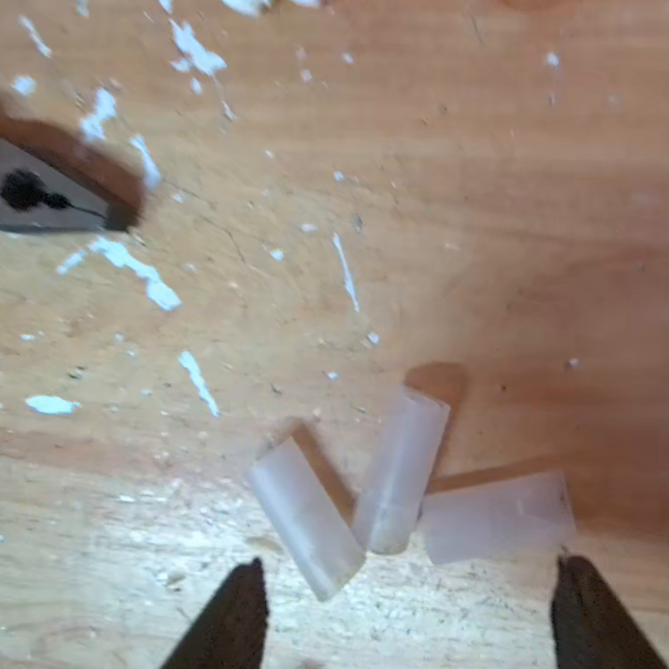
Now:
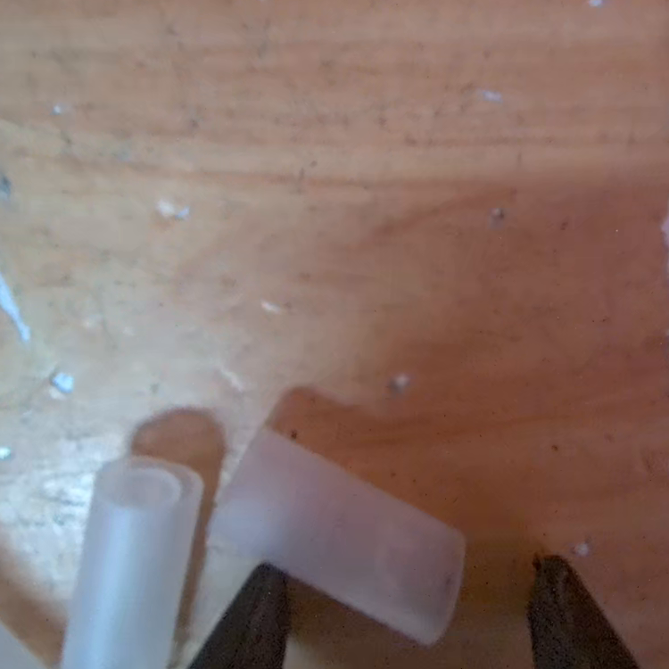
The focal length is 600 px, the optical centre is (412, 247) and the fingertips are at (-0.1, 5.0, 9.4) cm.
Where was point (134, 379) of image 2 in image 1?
[413, 341]
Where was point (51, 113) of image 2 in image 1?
[389, 187]
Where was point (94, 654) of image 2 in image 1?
[385, 493]
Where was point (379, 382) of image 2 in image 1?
[559, 361]
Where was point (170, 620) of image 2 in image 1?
[424, 487]
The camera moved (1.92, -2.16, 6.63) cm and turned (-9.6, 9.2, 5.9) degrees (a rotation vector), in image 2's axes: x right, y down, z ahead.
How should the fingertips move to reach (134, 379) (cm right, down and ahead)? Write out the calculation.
Match in image 1: (413, 341)
Lens distortion: small
With the camera's turn undone = (413, 341) rotated by (9.6, -9.2, -5.9) degrees = (321, 245)
Shift in x = 321 - 134 = 187 px
Pixels from centre = 321 - 412 = -91 px
Depth = (focal length * move right - pixels from centre * move ahead) / shift = (600 * 1.92 - (-91) * 6.63) / 187 = (1152 - (-603.33)) / 187 = 1755.33 / 187 = 9.4 cm
Right of the camera: about -4.3 cm
Down from the camera: about 1.9 cm
From the fingertips = (right, down, depth) - fingertips = (-4.3, 1.9, 9.4) - (-0.1, 5.0, 9.4) = (-4.2, -3.1, 0.0) cm
Is that point where the fingertips would close? no
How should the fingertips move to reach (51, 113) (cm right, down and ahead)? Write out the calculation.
Match in image 1: (389, 187)
Lens distortion: small
With the camera's turn undone = (389, 187) rotated by (9.6, -9.2, -5.9) degrees = (277, 88)
Shift in x = 277 - 51 = 226 px
Pixels from centre = 277 - 412 = -135 px
Depth = (focal length * move right - pixels from centre * move ahead) / shift = (600 * 1.92 - (-135) * 6.63) / 226 = (1152 - (-895.05)) / 226 = 2047.05 / 226 = 9.1 cm
Right of the camera = (x - centre x) * depth / focal length = (51 - 412) * 9.1 / 600 = -5.5 cm
Down from the camera = (y - centre y) * depth / focal length = (113 - 247) * 9.1 / 600 = -2.0 cm
From the fingertips = (right, down, depth) - fingertips = (-5.5, -2.0, 9.1) - (-0.1, 5.0, 9.4) = (-5.4, -7.0, -0.3) cm
Is that point where the fingertips would close? no
